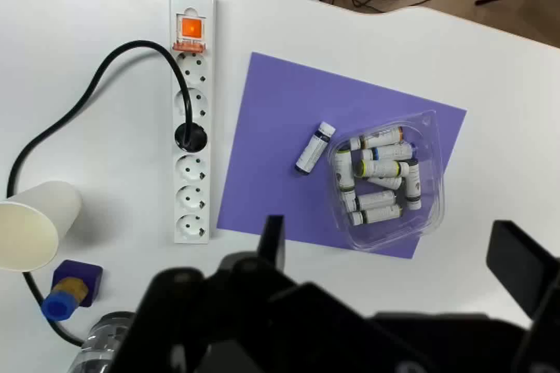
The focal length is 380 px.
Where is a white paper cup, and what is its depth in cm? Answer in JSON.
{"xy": [28, 221], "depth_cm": 43.0}
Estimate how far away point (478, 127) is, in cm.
59.5
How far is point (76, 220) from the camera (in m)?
0.538
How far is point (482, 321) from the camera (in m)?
0.095
